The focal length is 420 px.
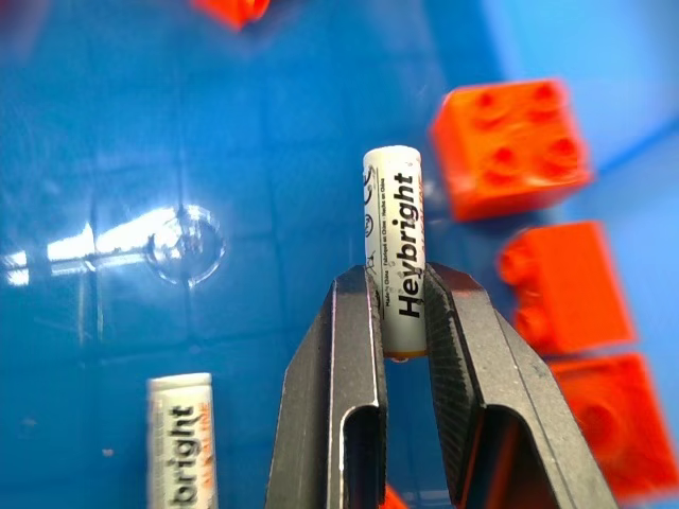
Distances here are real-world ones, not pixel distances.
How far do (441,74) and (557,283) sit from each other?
0.251 feet

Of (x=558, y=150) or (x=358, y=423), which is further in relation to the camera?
(x=558, y=150)

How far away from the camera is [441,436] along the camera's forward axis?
0.244 feet

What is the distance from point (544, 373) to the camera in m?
0.064

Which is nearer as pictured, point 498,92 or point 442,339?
point 442,339

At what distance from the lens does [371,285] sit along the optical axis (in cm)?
8.9

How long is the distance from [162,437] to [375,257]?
0.207 ft

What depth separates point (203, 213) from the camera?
122 millimetres

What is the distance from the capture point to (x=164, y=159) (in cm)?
12.6

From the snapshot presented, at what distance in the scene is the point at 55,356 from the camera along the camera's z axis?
0.358 feet

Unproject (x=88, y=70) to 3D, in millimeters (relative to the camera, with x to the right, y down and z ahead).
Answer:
(-79, -59, 133)

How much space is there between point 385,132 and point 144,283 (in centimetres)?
8.3

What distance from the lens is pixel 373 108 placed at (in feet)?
0.431

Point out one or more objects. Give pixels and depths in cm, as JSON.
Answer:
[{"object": "silver battery", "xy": [393, 253], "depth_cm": 9.3}]

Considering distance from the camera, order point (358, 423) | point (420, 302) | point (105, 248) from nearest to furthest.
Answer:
point (358, 423), point (420, 302), point (105, 248)

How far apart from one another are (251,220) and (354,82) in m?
0.056

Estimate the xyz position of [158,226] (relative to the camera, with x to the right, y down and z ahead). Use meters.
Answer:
(-0.051, -0.008, 0.120)

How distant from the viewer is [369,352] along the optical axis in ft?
0.222
